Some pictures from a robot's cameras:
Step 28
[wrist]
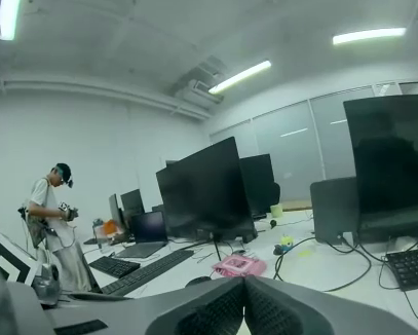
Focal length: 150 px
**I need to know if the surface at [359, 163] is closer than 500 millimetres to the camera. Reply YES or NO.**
YES.

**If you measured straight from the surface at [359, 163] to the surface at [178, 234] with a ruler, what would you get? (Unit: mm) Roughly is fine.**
1025 millimetres.

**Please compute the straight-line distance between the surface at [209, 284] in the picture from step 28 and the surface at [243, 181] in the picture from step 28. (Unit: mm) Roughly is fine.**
482 millimetres.

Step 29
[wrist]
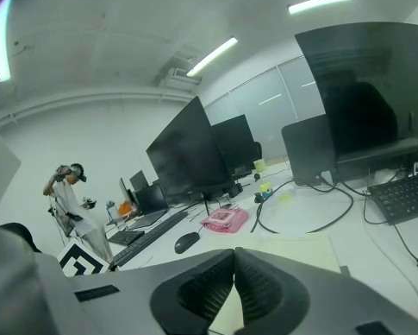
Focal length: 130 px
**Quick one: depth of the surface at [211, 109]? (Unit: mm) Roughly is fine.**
3627 millimetres.

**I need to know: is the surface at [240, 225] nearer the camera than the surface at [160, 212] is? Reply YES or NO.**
YES.

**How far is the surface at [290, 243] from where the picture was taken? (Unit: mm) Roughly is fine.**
220 millimetres.

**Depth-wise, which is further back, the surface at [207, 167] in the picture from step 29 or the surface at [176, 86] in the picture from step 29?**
The surface at [176, 86] in the picture from step 29.

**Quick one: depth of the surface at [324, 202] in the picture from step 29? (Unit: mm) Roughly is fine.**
289 millimetres.

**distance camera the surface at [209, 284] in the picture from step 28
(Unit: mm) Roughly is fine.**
80 millimetres.

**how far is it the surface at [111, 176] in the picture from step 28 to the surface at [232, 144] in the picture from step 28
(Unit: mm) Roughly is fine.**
2701 millimetres.

